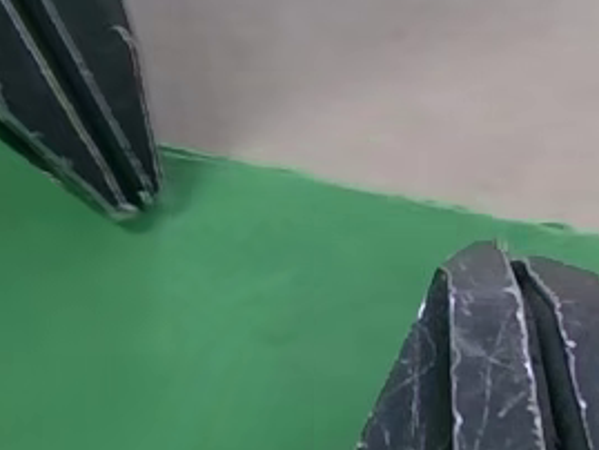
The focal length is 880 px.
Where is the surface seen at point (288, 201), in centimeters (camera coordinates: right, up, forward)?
(-0.1, 0.3, 11.4)

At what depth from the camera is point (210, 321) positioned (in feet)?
0.355

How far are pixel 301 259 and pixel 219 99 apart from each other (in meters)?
0.027

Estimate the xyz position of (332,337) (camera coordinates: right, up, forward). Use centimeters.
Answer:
(0.4, -1.3, 10.4)

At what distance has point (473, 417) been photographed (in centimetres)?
6.5

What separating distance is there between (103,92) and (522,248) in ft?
0.182

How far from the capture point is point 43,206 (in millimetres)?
120

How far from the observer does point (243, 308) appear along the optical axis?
0.109 metres

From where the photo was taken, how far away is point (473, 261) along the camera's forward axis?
0.094 meters

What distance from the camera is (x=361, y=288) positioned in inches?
4.21

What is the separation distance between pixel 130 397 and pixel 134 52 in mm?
42

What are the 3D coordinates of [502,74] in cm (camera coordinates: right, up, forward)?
(2.8, 2.1, 11.8)

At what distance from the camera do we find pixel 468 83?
11.8cm

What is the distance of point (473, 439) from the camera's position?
0.208 ft

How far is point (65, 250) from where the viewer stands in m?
0.116
